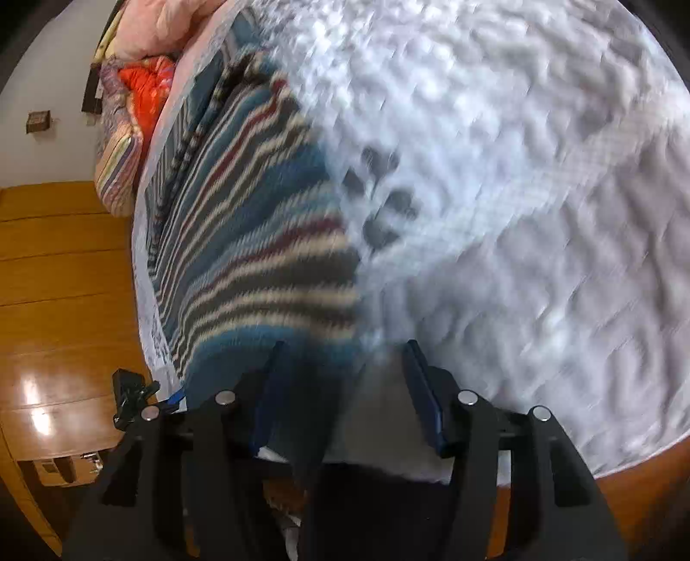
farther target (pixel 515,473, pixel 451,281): Pixel 451,281.
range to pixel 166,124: 19.7 in.
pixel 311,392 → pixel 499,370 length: 4.6 in.
